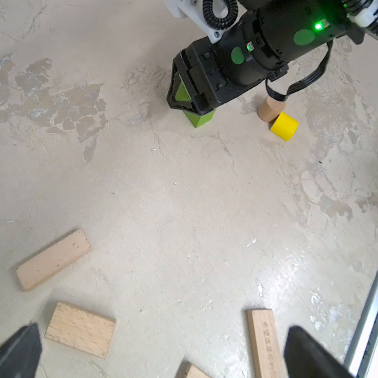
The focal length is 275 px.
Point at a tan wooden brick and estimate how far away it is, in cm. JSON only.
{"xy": [80, 330], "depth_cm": 26.0}
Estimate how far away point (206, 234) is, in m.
0.340
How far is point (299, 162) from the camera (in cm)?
39.9
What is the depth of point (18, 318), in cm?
28.1
